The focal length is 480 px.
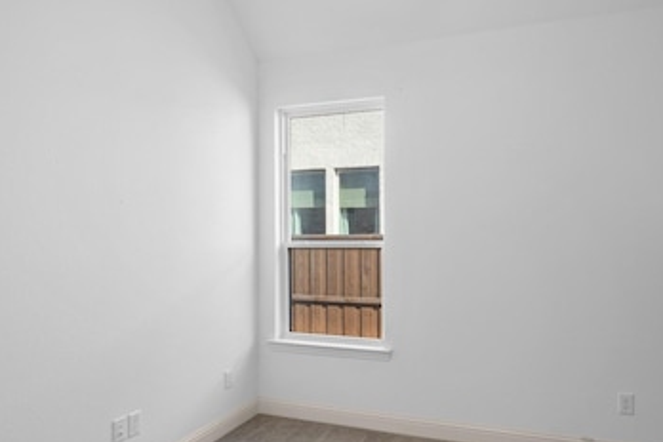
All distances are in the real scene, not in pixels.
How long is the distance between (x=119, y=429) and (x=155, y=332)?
501 mm

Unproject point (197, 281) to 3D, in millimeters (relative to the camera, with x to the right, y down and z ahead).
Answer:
(-794, 375, 2969)

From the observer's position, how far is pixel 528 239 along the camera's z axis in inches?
108

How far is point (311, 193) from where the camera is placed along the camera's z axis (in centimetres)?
357

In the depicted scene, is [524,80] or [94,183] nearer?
[94,183]

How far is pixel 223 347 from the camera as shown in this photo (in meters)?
3.16

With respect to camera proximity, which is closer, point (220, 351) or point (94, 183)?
point (94, 183)

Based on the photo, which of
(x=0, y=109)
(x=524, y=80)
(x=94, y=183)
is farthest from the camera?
(x=524, y=80)

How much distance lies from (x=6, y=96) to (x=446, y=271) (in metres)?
2.35

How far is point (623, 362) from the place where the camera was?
2.49 m

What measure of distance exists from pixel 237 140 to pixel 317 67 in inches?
29.5

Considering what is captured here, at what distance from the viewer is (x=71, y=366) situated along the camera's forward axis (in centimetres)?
221

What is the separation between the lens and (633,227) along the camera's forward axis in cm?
251

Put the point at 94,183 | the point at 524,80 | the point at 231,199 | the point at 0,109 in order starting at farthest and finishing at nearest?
the point at 231,199 > the point at 524,80 > the point at 94,183 > the point at 0,109

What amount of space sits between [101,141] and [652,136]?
2.85m

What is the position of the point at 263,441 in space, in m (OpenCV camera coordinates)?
(-0.41, 1.40, 2.99)

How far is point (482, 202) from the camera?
2.88 meters

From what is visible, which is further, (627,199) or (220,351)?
(220,351)

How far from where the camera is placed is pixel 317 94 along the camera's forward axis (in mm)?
3409

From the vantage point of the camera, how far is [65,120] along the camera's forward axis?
226cm

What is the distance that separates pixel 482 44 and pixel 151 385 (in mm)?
2749

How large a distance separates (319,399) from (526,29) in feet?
8.99

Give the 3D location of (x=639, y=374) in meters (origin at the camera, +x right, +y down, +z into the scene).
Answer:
(1.73, 0.86, 2.45)
